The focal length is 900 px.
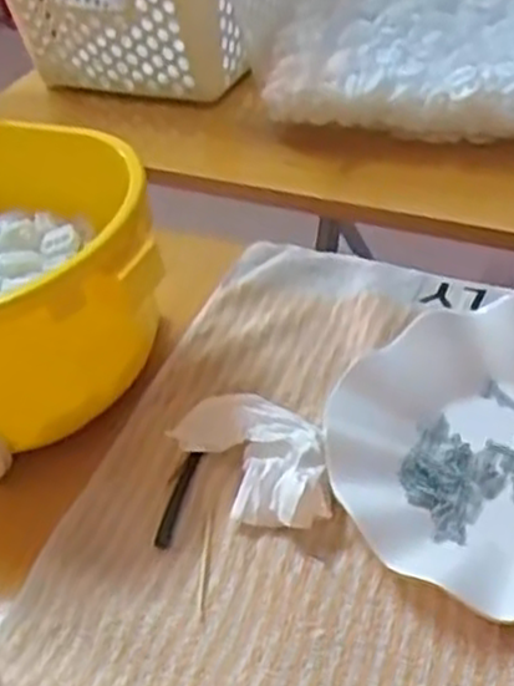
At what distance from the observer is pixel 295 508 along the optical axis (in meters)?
0.378

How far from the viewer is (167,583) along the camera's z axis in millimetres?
380

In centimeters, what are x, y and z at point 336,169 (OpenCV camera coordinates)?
(5.5, -11.9, 62.6)

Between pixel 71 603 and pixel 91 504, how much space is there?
0.056m

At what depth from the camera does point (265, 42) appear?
0.656 meters

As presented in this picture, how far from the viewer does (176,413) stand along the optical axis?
45.3 cm

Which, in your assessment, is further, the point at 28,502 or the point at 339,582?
the point at 28,502

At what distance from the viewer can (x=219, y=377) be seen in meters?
0.473

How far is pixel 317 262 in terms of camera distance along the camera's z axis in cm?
52.7

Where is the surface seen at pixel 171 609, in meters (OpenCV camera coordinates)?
(-0.036, 0.111, 0.372)

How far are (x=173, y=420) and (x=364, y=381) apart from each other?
3.83 inches

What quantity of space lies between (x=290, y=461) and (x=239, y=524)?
0.036m

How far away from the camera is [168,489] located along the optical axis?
16.75 inches

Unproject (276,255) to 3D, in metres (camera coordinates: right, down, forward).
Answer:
(0.012, -0.052, 0.544)

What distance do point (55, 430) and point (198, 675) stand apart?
0.477ft

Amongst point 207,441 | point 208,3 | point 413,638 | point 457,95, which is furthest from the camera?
point 208,3

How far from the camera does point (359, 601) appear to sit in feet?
1.191

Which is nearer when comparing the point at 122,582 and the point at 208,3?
the point at 122,582

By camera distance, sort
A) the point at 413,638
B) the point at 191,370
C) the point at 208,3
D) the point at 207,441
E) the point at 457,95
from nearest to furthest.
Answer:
the point at 413,638 → the point at 207,441 → the point at 191,370 → the point at 457,95 → the point at 208,3

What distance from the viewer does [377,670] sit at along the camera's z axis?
338mm

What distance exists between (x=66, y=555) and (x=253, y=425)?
10.1cm

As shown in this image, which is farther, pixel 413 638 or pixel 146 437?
pixel 146 437

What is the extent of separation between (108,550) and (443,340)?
18.9cm
